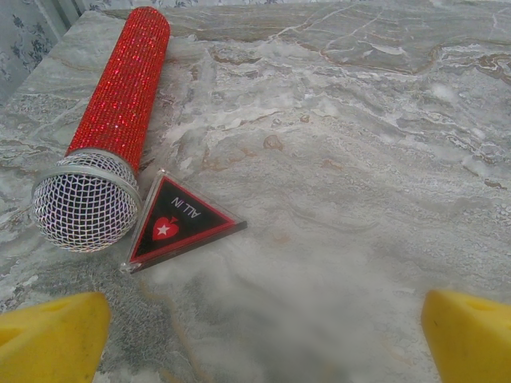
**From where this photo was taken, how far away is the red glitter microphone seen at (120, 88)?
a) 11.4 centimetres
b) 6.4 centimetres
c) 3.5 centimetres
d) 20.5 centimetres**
d

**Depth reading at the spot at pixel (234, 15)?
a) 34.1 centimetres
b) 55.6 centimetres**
a

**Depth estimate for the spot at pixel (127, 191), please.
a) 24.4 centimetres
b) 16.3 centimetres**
b

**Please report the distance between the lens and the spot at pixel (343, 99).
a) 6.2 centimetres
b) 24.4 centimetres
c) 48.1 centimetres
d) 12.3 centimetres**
b

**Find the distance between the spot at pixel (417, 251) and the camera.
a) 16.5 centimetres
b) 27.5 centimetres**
a

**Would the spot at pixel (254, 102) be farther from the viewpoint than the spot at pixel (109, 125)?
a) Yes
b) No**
a

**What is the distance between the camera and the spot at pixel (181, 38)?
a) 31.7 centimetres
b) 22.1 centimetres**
a

